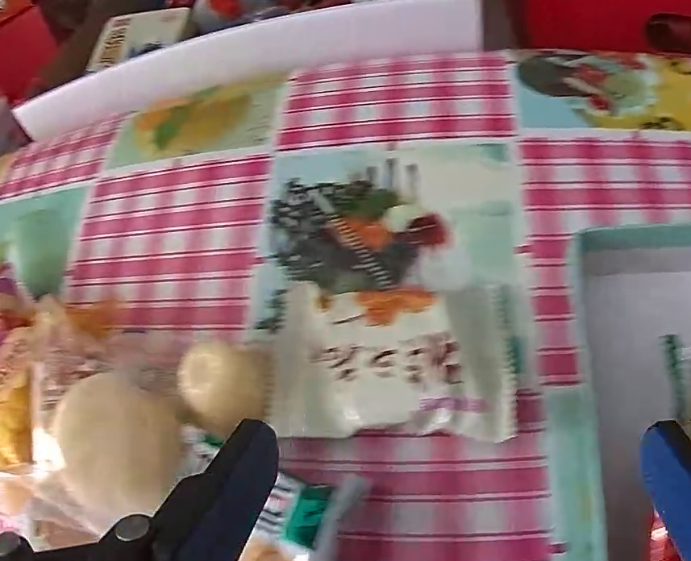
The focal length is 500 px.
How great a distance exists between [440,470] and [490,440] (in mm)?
22

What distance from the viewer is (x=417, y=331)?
0.178m

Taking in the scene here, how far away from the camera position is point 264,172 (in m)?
0.253

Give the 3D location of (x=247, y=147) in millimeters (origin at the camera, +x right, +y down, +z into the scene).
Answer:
(-56, -72, 264)

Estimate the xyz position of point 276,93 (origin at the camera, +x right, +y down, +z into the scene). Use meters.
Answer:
(-0.044, -0.110, 0.279)

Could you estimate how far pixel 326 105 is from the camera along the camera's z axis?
264mm

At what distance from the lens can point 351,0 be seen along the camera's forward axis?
34.6 centimetres

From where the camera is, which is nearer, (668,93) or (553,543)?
(553,543)

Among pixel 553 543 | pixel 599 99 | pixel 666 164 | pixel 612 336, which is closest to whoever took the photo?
pixel 553 543

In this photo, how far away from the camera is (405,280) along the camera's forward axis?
210 mm

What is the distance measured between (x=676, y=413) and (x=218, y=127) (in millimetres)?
270

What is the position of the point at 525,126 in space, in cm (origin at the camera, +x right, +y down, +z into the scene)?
(8.7, -7.8, 22.8)

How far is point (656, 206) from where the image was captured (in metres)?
0.193

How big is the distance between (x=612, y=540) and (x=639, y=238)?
0.113 m

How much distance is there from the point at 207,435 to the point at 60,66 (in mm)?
445

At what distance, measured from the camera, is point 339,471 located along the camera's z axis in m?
0.177

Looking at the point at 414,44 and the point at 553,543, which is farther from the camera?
the point at 414,44

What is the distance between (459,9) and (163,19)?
12.31 inches

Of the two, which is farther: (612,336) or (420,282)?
(420,282)

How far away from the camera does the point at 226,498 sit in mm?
87

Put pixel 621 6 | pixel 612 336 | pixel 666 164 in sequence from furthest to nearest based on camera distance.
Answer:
1. pixel 621 6
2. pixel 666 164
3. pixel 612 336

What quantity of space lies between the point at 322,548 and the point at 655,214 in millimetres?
195

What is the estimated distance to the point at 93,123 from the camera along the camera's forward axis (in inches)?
12.67
